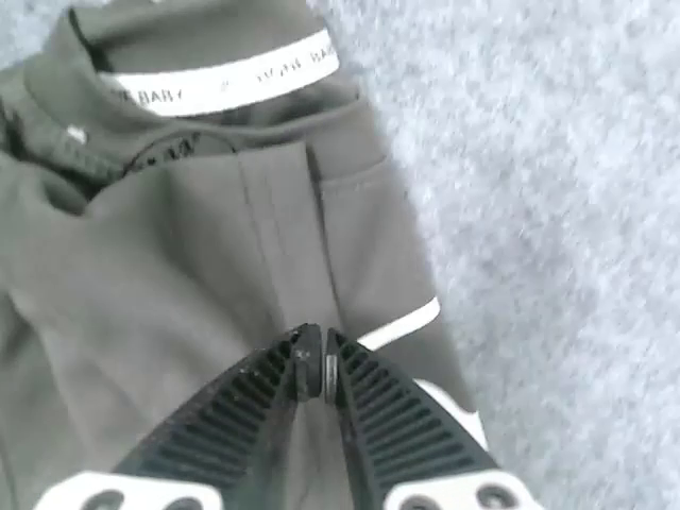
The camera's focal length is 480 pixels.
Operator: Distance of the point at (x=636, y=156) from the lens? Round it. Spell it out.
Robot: Eighteen centimetres
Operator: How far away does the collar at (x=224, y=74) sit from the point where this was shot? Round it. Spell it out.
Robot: Thirteen centimetres
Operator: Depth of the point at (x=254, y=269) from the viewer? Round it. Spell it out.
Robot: Fourteen centimetres
